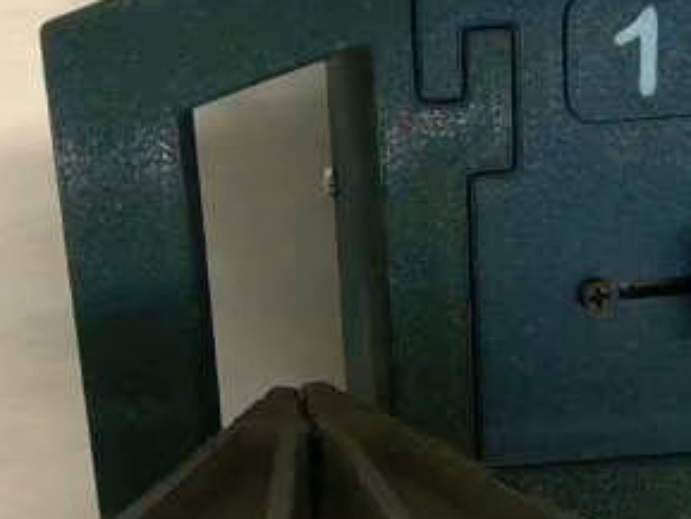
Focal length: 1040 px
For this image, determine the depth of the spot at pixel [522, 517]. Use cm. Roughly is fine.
10 centimeters
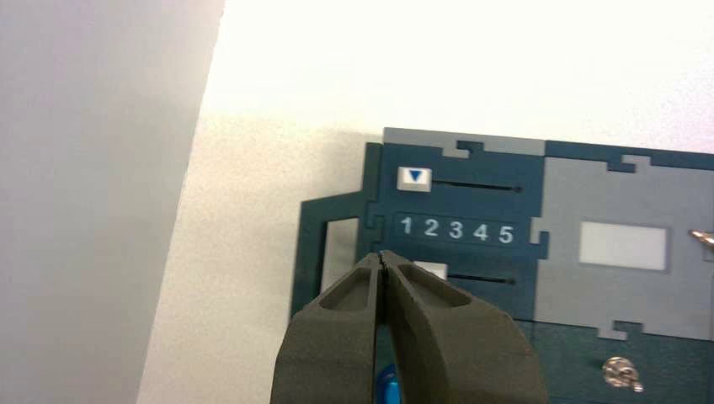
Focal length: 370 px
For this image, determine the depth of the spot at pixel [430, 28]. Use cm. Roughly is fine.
33 centimeters
